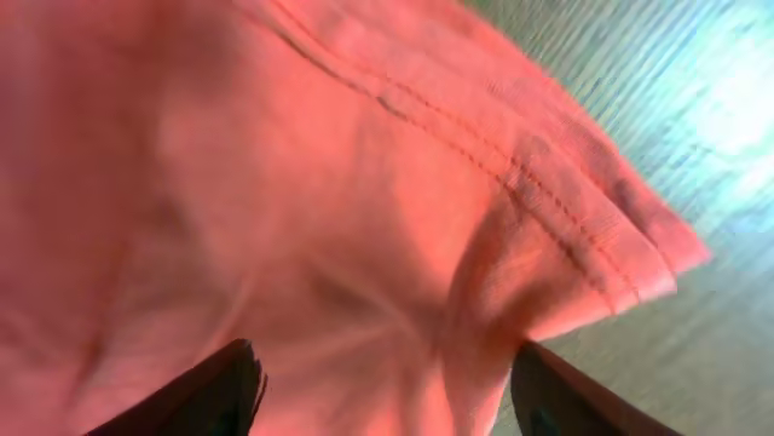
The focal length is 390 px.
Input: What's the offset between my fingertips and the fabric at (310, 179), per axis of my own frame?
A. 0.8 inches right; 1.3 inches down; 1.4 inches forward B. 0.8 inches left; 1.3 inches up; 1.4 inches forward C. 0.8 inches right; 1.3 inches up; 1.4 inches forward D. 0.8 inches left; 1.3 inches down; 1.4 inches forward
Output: B.
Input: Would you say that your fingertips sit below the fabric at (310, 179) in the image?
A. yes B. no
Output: A.
